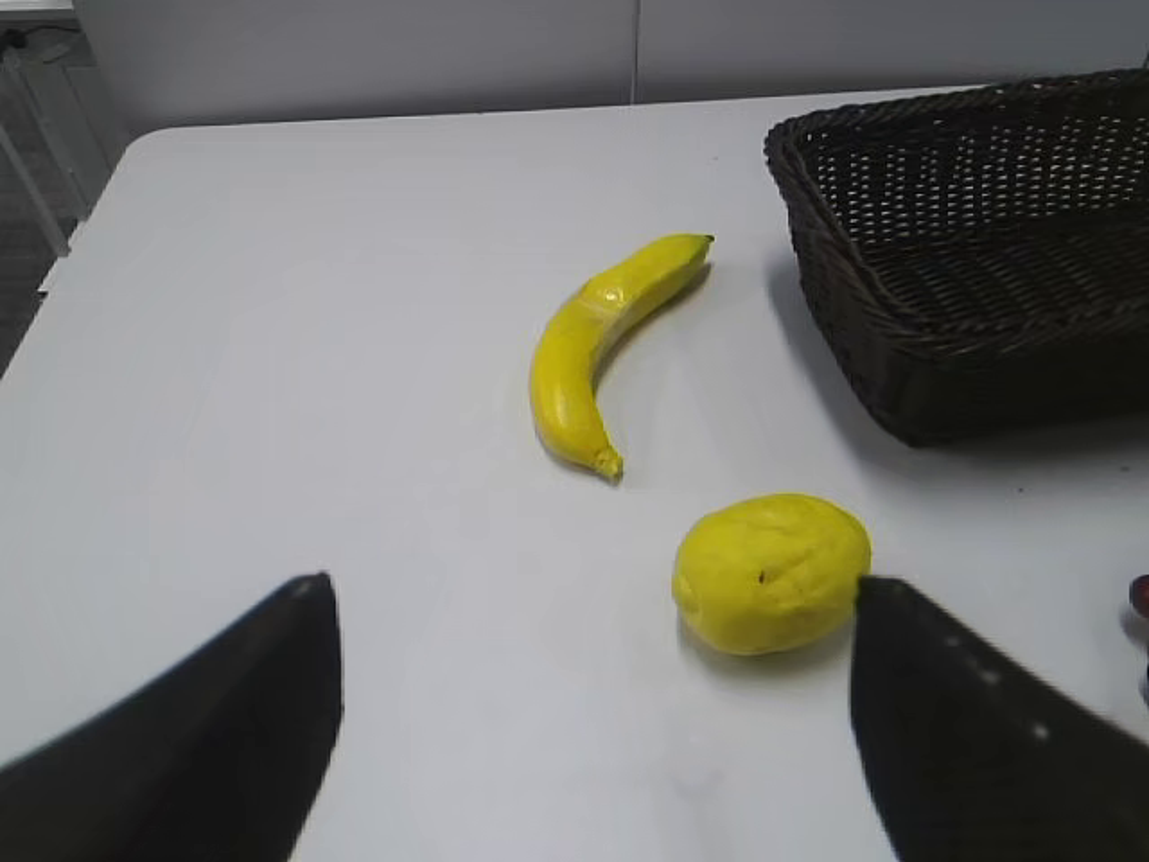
> Depth estimate for the basket at column 970, row 268, please. [centimeters] Round it. Digits only. It may not be in the frame, in which case answer 'NOT_FOUND'.
55
> Tell me the width of the lemon in the real world. [centimeters] Round it. Digits only. It may not be in the frame, in which case answer 'NOT_FOUND'.
8
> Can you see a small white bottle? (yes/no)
no
